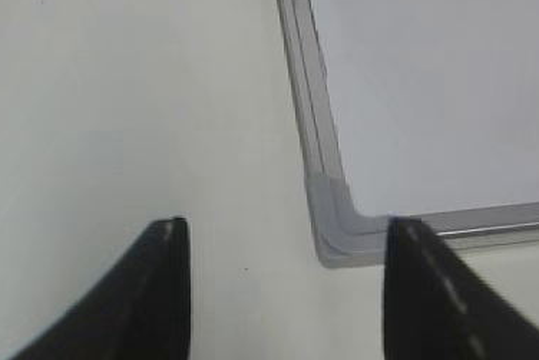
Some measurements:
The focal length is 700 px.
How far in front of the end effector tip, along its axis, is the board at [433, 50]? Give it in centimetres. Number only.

30.5

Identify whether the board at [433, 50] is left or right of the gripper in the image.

right

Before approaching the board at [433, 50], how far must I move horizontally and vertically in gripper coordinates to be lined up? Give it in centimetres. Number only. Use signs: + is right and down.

9.9, 5.8

